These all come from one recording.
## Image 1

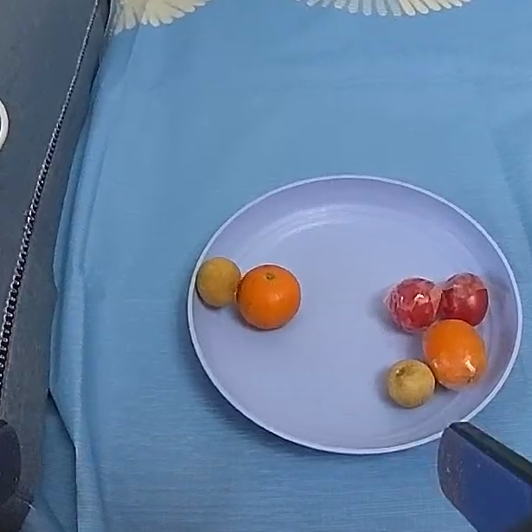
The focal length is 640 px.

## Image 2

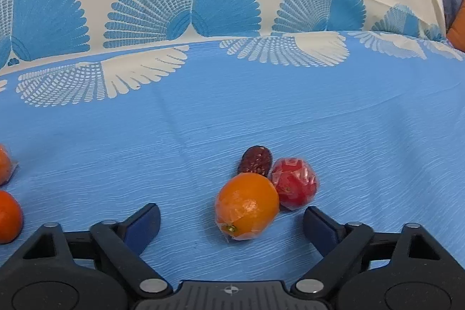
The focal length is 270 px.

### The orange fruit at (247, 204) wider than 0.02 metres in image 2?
yes

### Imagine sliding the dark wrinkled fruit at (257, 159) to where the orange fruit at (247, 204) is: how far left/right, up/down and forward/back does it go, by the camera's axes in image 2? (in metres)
left: 0.009 / down: 0.020 / back: 0.043

